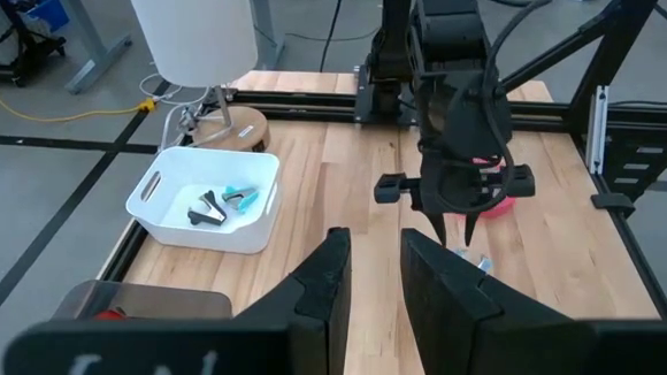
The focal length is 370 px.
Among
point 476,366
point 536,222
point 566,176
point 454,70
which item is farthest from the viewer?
point 566,176

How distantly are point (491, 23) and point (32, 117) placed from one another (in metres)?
3.231

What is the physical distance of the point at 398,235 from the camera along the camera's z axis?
0.567 m

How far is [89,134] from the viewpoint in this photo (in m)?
2.147

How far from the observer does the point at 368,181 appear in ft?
2.119

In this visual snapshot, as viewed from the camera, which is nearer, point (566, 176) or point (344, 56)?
point (566, 176)

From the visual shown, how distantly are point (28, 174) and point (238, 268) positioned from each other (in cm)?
199.7

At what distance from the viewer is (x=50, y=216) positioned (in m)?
1.723

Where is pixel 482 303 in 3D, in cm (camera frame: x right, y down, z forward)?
(2.6, 2.0, 6.3)

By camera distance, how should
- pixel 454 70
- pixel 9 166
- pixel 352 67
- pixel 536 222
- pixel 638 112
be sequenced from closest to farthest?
1. pixel 454 70
2. pixel 536 222
3. pixel 638 112
4. pixel 9 166
5. pixel 352 67

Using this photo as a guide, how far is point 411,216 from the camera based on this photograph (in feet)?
1.933

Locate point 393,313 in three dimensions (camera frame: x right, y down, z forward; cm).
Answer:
(7.9, 16.4, 48.4)

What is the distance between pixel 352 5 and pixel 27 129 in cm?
251.6

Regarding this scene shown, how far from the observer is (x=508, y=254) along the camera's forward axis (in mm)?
536

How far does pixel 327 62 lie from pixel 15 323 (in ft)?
6.938

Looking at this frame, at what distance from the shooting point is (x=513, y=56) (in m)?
2.508

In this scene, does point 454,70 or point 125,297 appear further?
point 125,297

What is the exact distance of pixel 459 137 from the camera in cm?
33.1

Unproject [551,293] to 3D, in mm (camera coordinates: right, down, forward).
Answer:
(294, 143, 492)

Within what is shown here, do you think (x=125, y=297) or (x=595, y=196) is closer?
(x=125, y=297)

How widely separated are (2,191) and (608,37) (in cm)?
243.3

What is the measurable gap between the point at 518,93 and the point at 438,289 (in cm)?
85.2

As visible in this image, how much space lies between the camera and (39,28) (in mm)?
2699
